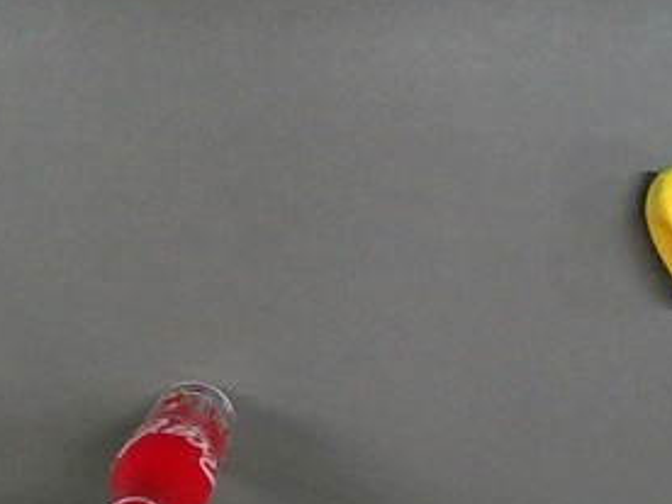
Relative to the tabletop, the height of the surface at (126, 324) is 0.0 cm.
